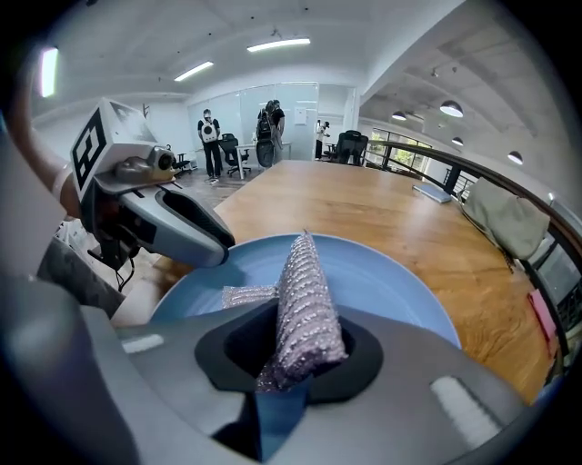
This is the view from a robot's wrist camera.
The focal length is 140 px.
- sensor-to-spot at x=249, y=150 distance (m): 3.20
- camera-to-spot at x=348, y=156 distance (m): 2.08
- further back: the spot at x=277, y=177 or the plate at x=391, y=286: spot at x=277, y=177
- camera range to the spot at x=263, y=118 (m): 1.66
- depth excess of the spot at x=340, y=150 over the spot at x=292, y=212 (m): 1.85
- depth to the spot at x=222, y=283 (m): 0.12
